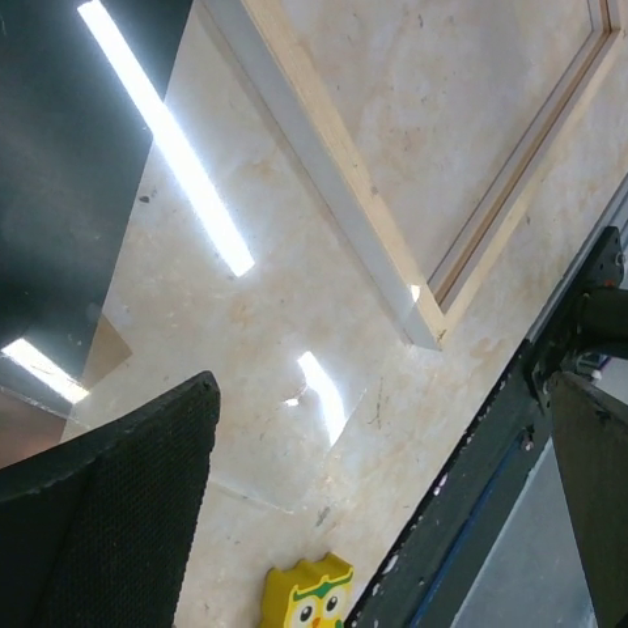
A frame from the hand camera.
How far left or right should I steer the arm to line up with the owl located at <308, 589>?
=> 39 millimeters to the left
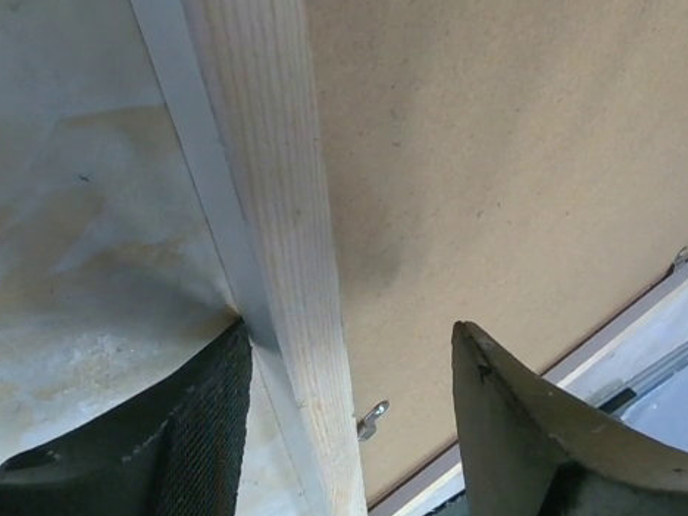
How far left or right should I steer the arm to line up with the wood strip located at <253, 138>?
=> 16 millimeters to the left
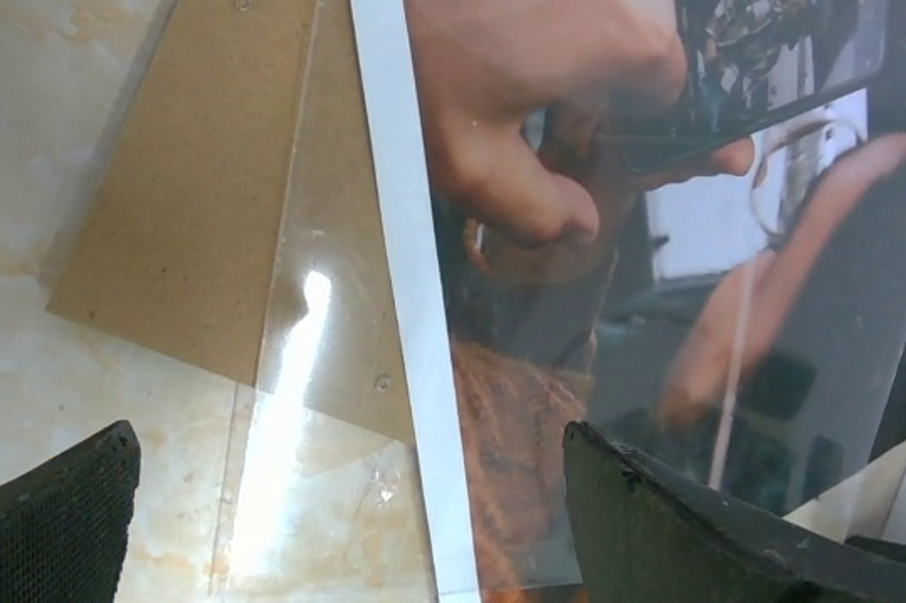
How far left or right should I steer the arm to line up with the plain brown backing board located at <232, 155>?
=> 30 millimeters to the left
